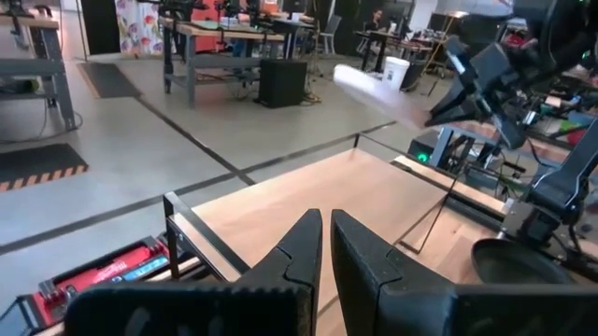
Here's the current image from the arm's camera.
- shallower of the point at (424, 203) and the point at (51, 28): The point at (424, 203)
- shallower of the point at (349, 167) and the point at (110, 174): The point at (349, 167)
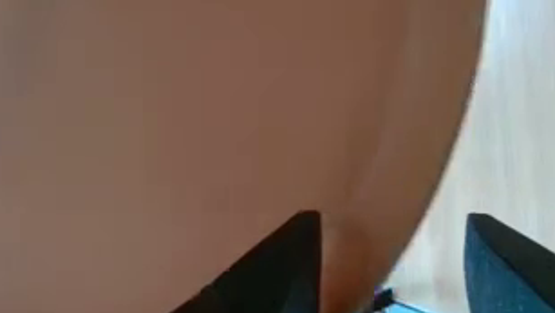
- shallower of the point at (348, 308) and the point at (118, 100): The point at (348, 308)
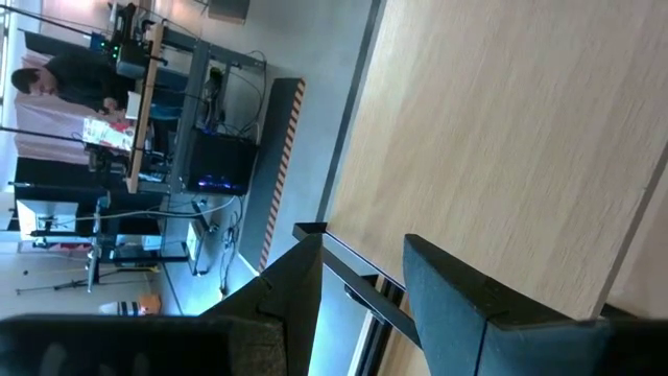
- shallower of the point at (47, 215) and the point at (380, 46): The point at (380, 46)
